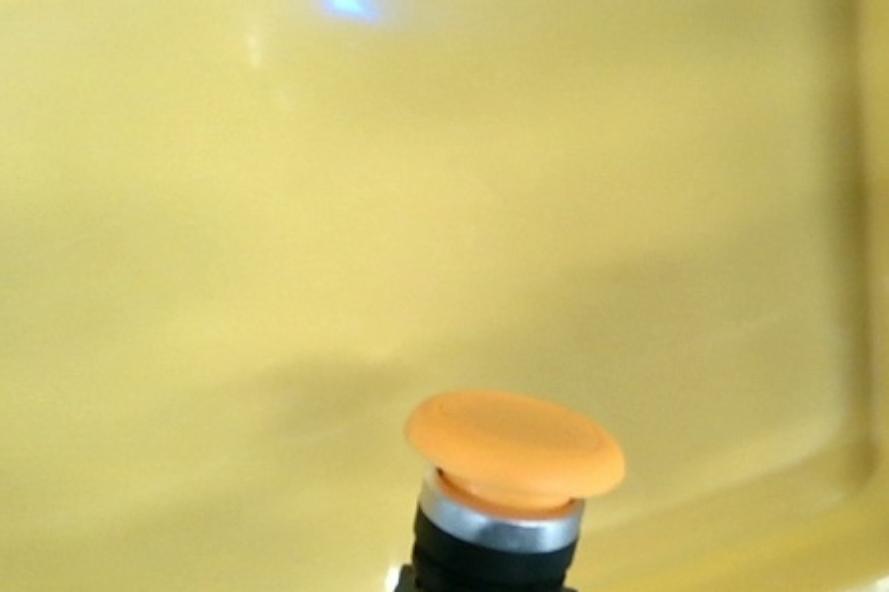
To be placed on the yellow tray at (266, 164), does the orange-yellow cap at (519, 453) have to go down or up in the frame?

up

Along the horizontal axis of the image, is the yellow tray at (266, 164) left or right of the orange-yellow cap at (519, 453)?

left

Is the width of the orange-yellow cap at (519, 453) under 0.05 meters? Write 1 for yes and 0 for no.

1

